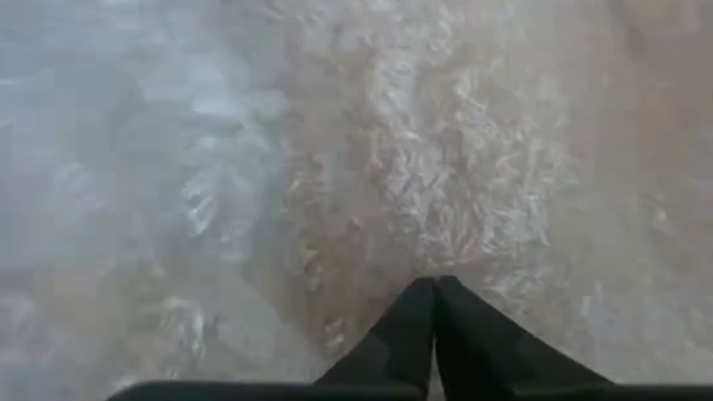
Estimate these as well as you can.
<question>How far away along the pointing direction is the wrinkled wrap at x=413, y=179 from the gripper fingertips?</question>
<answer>~0.010 m</answer>
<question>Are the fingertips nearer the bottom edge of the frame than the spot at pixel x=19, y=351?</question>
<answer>no</answer>
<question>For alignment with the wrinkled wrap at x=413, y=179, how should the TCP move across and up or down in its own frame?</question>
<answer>0.004 m to the left, then 0.027 m up</answer>
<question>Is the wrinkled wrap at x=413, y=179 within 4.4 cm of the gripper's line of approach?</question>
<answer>yes</answer>
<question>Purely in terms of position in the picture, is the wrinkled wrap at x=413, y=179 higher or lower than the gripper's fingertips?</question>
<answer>higher</answer>
